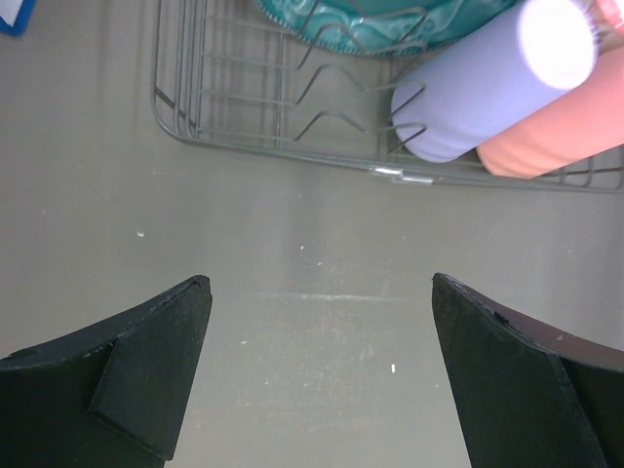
Relative to the gripper, the dish rack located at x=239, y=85 is on the left.
In the gripper's forward direction, the gap from the tips to the dish rack measures 8.7 inches.
